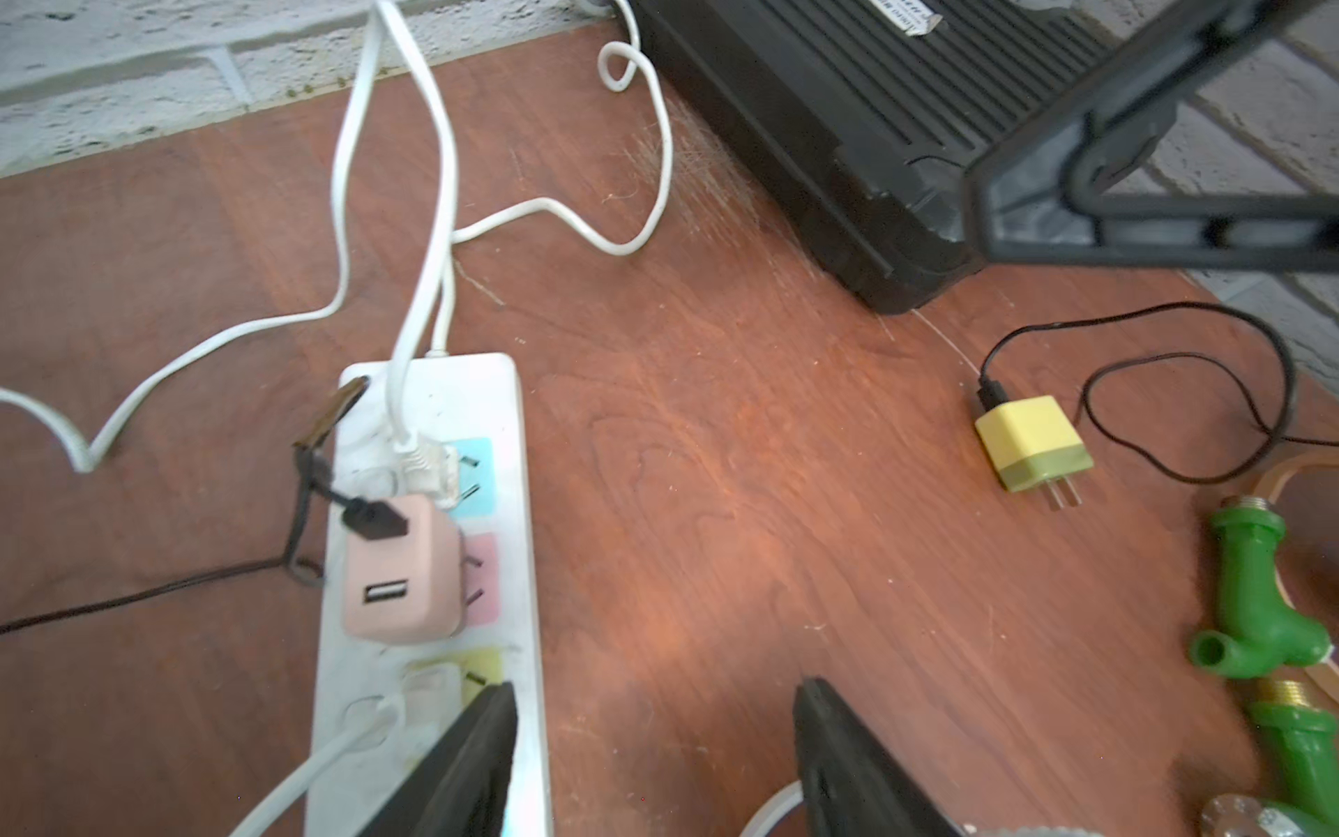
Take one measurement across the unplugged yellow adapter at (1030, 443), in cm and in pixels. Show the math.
Real size ≈ 5.8 cm
Edge pixels: (1017, 491), (1045, 395)
Apparent size = √((1045 − 1017)² + (491 − 395)²) = 100 px
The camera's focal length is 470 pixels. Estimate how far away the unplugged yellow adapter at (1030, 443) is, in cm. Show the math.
Distance = focal length × real size / apparent size = 470 × 5.8 / 100 = 27.3 cm
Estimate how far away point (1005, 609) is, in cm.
24.8
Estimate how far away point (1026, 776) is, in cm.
21.9
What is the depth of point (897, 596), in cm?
24.2
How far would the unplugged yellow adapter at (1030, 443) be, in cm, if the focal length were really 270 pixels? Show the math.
Distance = focal length × real size / apparent size = 270 × 5.8 / 100 = 15.7 cm
